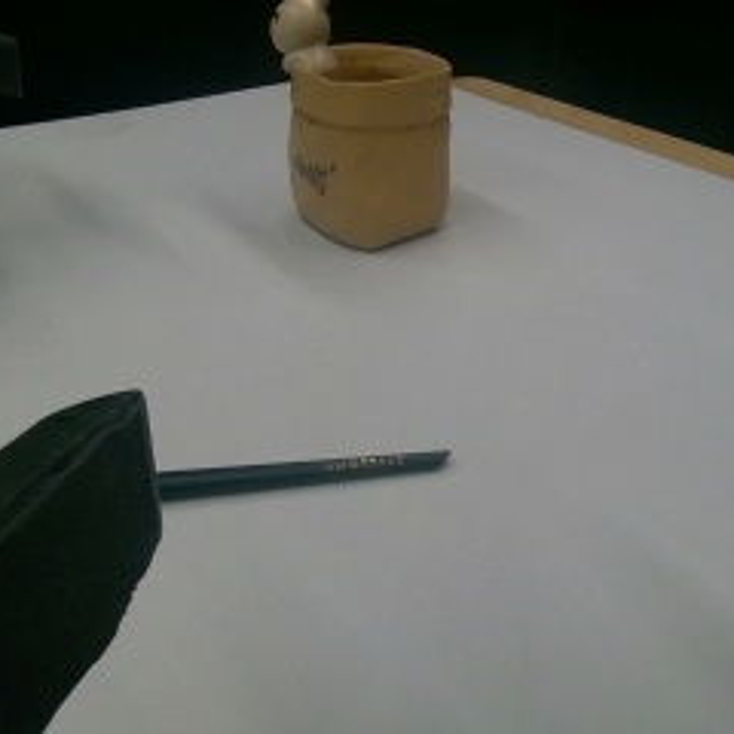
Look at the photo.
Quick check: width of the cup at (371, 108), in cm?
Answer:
roughly 7.6 cm
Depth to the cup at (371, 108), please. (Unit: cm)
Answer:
roughly 28.0 cm
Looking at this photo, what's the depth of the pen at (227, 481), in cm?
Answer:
roughly 19.3 cm
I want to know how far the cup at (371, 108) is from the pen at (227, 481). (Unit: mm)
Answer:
roughly 170 mm
